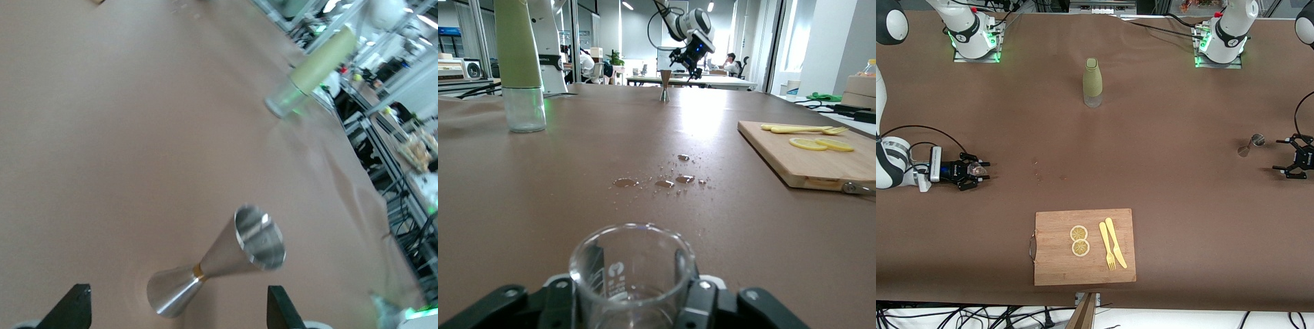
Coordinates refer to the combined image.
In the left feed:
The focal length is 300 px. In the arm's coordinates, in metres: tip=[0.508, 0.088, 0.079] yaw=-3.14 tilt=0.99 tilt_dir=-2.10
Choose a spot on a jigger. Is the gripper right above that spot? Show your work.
Jigger: pixel (216, 261)
Going straight down, the gripper lands at: (111, 327)
Offset right in the image ≈ 0.037 m
Offset up in the image ≈ 0.031 m
Image right, in the arm's axes = (cos(yaw), sin(yaw)) = (cos(-3.14), sin(-3.14)) = (-1.000, -0.002)
Image up, in the arm's axes = (-sin(yaw), cos(yaw)) = (0.002, -1.000)
Move = offset right × image right + offset up × image up = 0.037 × (-1.000, -0.002) + 0.031 × (0.002, -1.000) = (-0.037, -0.031) m
Target = tip + move = (0.508, 0.088) + (-0.037, -0.031) = (0.471, 0.057) m
Length of the move = √((-0.037)² + (-0.031)²) = 0.048 m
Lined up (within 0.02 m)? 0.048 ≥ 0.02, so no
